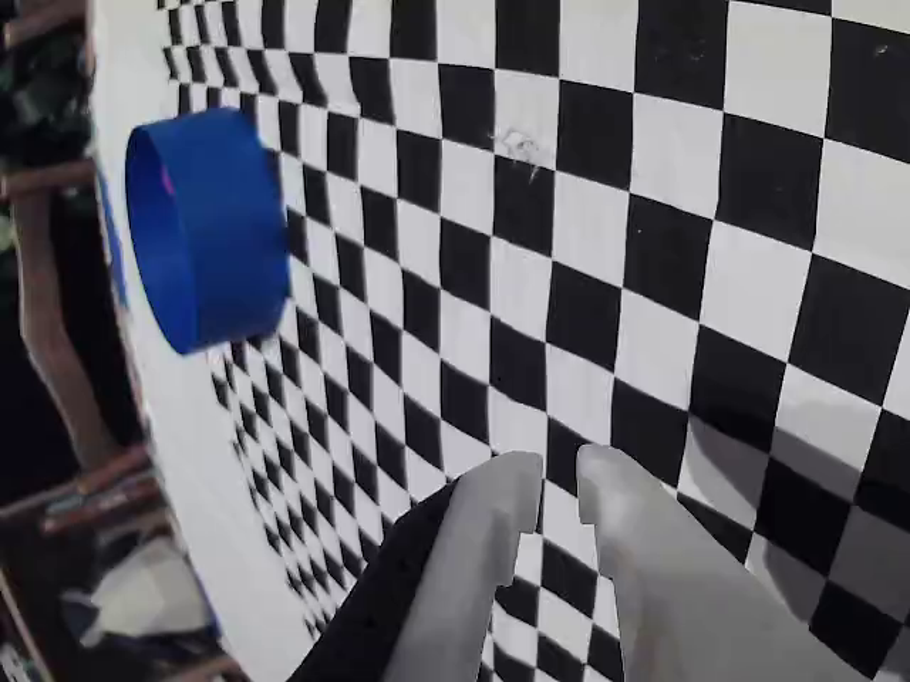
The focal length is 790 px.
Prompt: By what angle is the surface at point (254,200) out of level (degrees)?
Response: 90 deg

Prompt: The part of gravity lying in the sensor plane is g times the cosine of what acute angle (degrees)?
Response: 33 deg

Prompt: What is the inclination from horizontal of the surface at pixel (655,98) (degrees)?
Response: 0 deg

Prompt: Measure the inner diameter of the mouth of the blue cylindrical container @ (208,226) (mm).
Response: 99mm

